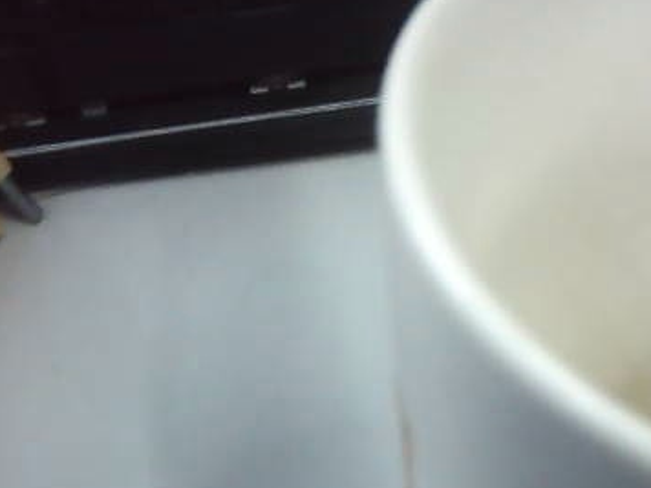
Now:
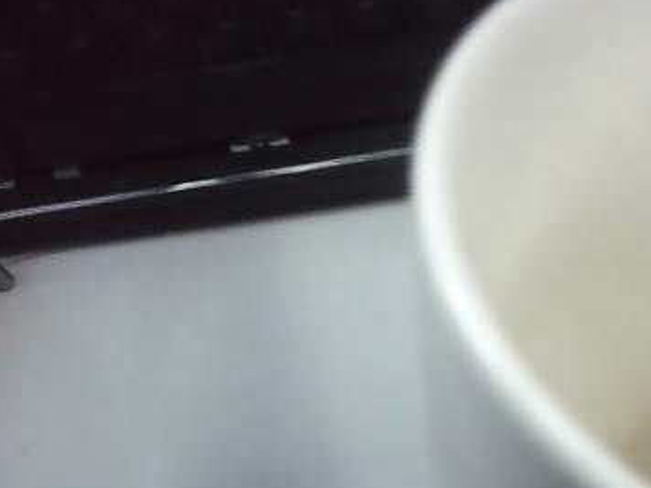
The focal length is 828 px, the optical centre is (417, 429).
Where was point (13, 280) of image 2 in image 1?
[42, 214]
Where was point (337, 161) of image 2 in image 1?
[350, 104]
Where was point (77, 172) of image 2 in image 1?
[104, 110]
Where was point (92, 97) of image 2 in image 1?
[119, 39]
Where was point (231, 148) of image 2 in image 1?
[250, 90]
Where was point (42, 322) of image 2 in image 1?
[70, 253]
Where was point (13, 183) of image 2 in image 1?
[44, 120]
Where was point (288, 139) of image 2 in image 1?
[304, 82]
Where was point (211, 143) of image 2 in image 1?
[227, 84]
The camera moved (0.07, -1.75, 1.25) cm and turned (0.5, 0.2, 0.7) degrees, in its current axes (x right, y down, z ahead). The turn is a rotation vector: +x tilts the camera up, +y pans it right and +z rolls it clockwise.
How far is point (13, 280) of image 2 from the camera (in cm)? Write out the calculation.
Match in image 1: (42, 214)
Lens distortion: small
With the camera's turn undone = (42, 214) rotated by (-0.5, -0.2, -0.7) degrees = (37, 226)
Parallax in y = 226 - 280 = -54 px
Pixels from centre = 226 - 429 = -203 px
Depth = (focal length × move down - pixels from centre × move ahead) / parallax = (828 × (-1.75) - (-203) × 1.25) / (-54) = (-1449 - (-253.75)) / (-54) = -1195.25 / (-54) = 22.1 cm
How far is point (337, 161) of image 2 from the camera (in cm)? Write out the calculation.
Match in image 1: (350, 104)
Lens distortion: small
With the camera's turn undone = (350, 104) rotated by (-0.5, -0.2, -0.7) degrees = (343, 113)
Parallax in y = 113 - 161 = -48 px
Pixels from centre = 113 - 429 = -316 px
Depth = (focal length × move down - pixels from centre × move ahead) / parallax = (828 × (-1.75) - (-316) × 1.25) / (-48) = (-1449 - (-395)) / (-48) = -1054 / (-48) = 22.0 cm
